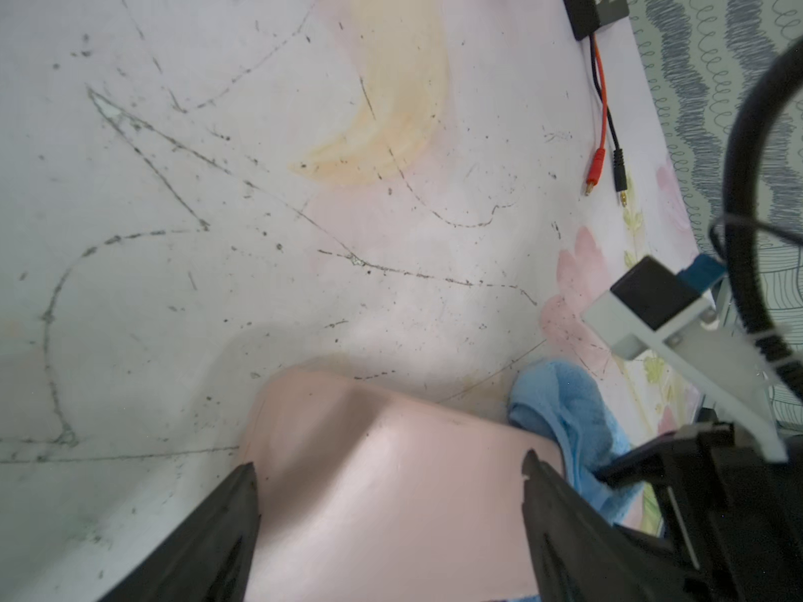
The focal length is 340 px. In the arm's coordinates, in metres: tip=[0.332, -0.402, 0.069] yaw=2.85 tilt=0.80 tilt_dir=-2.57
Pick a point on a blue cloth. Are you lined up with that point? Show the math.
Blue cloth: at (557, 408)
Going straight down, the gripper lands at: (340, 449)
Offset right in the picture: about 0.132 m
Offset up in the picture: about -0.001 m
Picture right, in the arm's axes = (cos(yaw), sin(yaw)) = (cos(2.85), sin(2.85)) = (-0.958, 0.287)
Picture up, in the arm's axes = (-sin(yaw), cos(yaw)) = (-0.287, -0.958)
Move = offset right * picture right + offset up * picture up = 0.132 * (-0.958, 0.287) + (-0.001) * (-0.287, -0.958) = (-0.126, 0.039) m
New position = tip + move = (0.332, -0.402) + (-0.126, 0.039) = (0.206, -0.363) m
Length of the move = sqrt((-0.126)^2 + 0.039^2) = 0.132 m
Lined up (within 0.02 m)? 0.132 >= 0.02, so no
